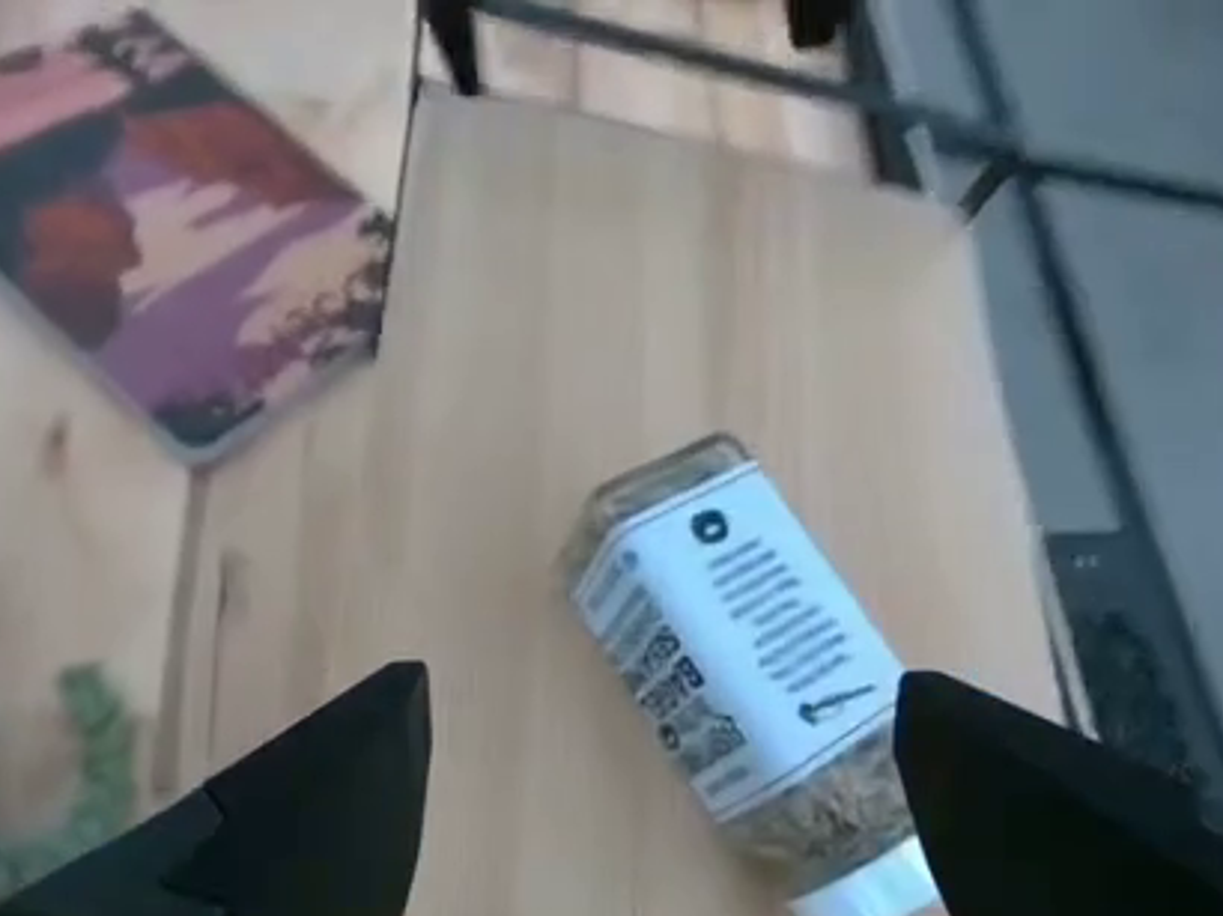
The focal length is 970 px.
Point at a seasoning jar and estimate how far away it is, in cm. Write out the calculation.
Location: (723, 613)
Edges: (625, 474), (920, 909)
Size in pixels = sqrt((920 - 625)**2 + (909 - 474)**2) = 526 px
Actual size ~ 10.9 cm
Depth = focal length * actual size / size in pixels = 970 * 10.9 / 526 = 20.1 cm
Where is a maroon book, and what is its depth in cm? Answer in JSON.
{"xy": [132, 192], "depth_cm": 42.9}
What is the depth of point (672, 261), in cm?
30.0
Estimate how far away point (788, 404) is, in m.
0.287
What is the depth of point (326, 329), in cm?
42.6
